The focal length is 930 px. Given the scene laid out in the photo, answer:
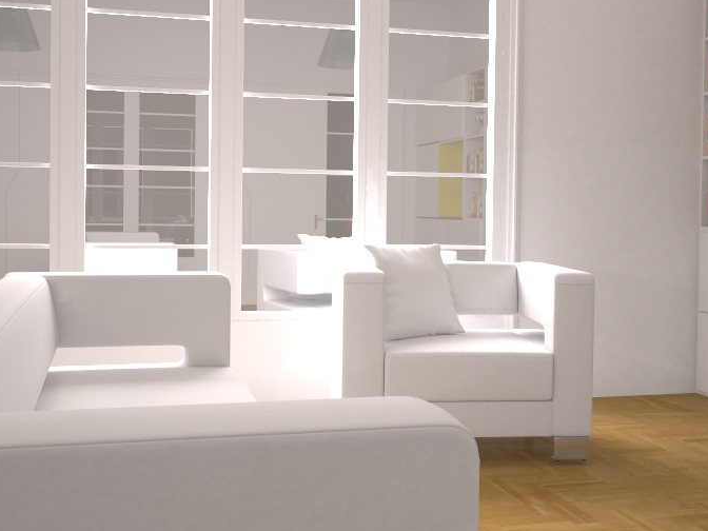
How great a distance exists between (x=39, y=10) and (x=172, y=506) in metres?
4.20

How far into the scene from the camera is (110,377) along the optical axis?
10.4ft

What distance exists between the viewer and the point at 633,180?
553cm

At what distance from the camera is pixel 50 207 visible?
4718mm

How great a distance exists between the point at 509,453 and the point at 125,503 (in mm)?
3423

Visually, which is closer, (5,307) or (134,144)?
(5,307)

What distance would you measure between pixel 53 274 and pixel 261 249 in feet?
5.88

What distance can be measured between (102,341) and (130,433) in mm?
2421

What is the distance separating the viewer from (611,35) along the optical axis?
5437 mm

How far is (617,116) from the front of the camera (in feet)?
18.0

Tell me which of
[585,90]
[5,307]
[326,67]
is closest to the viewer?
[5,307]

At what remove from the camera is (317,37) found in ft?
16.6

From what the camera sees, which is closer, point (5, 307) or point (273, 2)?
point (5, 307)

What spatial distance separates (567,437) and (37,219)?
110 inches

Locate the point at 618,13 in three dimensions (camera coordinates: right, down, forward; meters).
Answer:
(1.56, -1.49, 5.44)

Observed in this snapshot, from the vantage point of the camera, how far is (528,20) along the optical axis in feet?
17.4

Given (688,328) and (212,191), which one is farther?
(688,328)

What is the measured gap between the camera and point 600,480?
3.85 meters

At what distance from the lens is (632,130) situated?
5509 millimetres

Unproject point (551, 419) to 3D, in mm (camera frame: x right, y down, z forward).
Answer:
(853, 665, 4049)

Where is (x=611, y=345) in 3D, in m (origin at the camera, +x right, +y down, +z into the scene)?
(1.53, 0.47, 5.56)

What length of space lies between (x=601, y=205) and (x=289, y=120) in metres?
1.91

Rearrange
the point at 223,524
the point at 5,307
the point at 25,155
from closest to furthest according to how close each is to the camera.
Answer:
the point at 223,524
the point at 5,307
the point at 25,155
